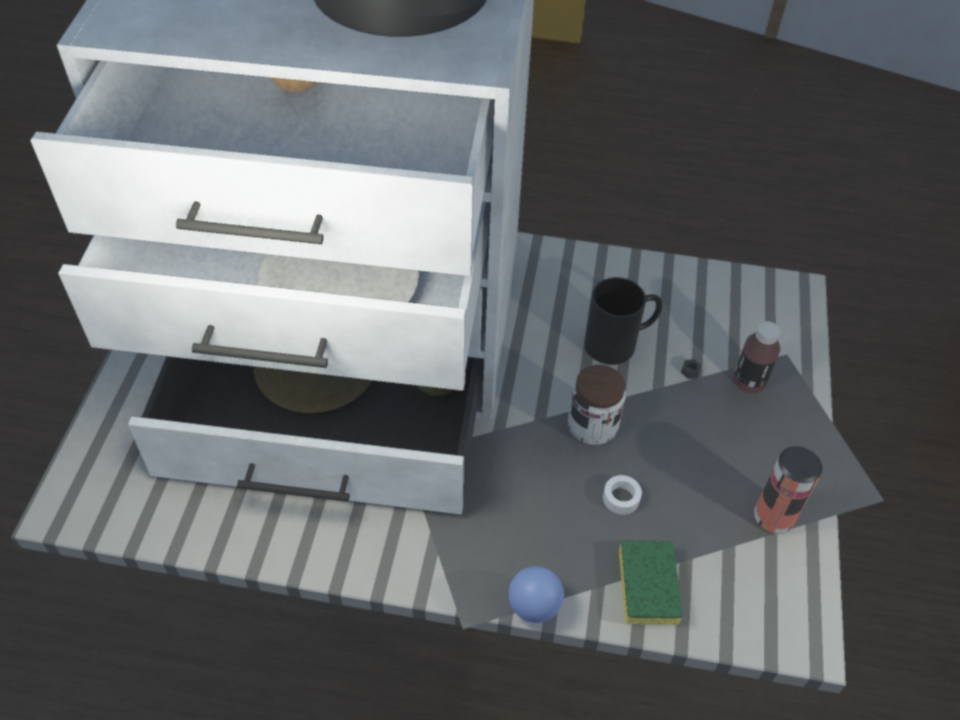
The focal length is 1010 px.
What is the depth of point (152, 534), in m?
1.292
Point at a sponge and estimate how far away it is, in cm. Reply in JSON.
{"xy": [650, 582], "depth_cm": 123.7}
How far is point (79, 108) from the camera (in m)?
1.002
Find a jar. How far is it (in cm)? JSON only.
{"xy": [596, 404], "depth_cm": 131.7}
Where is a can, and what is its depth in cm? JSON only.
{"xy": [787, 489], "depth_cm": 122.8}
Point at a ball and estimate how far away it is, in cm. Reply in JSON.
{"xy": [536, 594], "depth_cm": 118.3}
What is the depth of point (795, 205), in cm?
306.5
